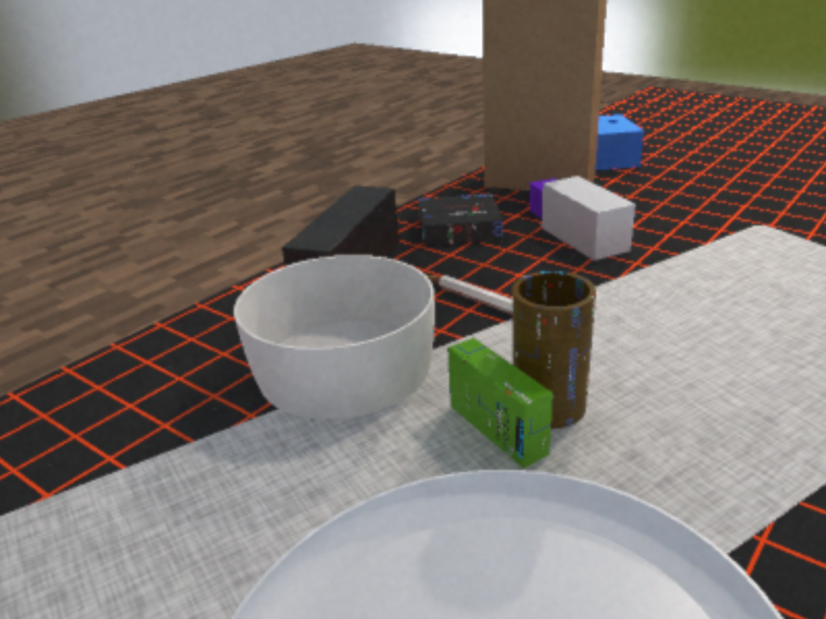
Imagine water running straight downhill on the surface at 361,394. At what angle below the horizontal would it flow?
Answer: 82°
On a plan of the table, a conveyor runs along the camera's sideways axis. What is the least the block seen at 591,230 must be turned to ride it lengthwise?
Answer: 66°
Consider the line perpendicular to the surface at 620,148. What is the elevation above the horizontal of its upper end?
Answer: 0°
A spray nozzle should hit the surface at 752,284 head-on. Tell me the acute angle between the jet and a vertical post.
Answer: 0°
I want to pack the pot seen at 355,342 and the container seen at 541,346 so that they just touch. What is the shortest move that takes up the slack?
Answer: 5.7 cm
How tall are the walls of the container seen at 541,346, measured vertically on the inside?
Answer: 7.9 cm
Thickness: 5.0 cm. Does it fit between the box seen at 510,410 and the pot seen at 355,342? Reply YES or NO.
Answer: NO
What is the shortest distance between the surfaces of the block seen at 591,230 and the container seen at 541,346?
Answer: 19.5 cm
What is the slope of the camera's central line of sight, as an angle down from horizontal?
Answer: 29°
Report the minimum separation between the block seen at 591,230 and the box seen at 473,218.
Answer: 4.1 cm
